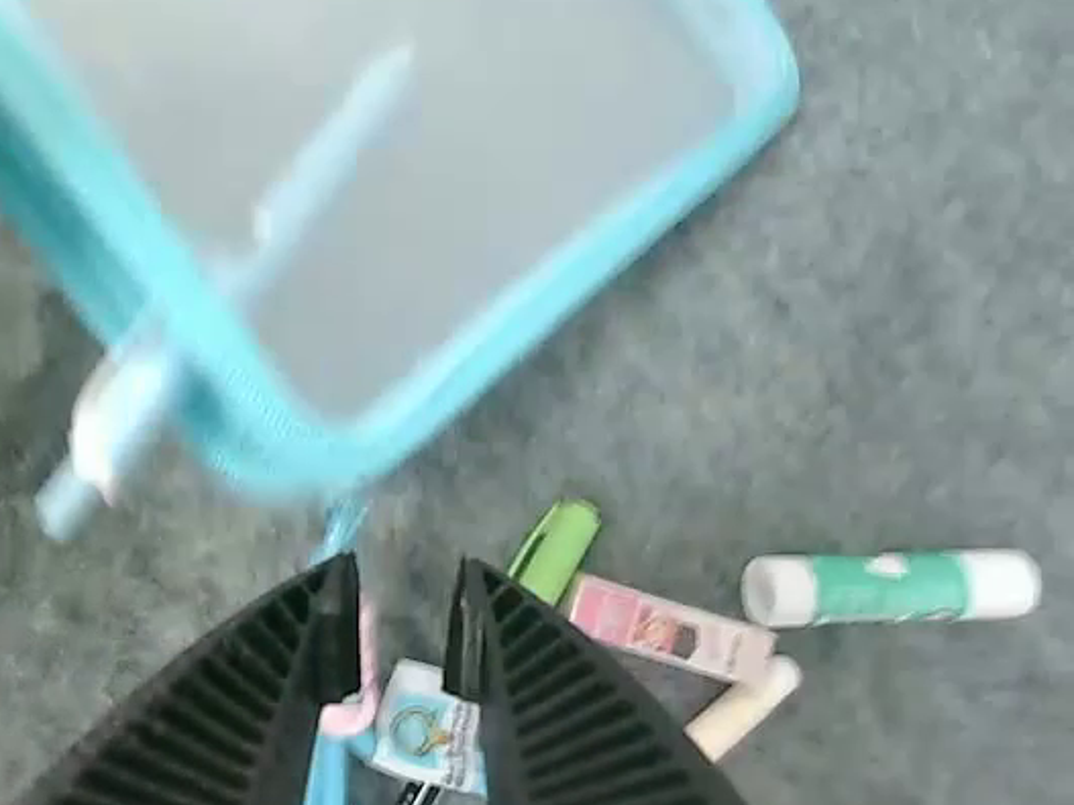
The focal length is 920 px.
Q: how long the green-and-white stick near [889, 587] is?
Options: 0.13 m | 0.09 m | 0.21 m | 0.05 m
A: 0.09 m
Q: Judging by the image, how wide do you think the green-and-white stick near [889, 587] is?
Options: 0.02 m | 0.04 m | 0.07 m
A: 0.02 m
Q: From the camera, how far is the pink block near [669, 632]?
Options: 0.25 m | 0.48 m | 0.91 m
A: 0.25 m
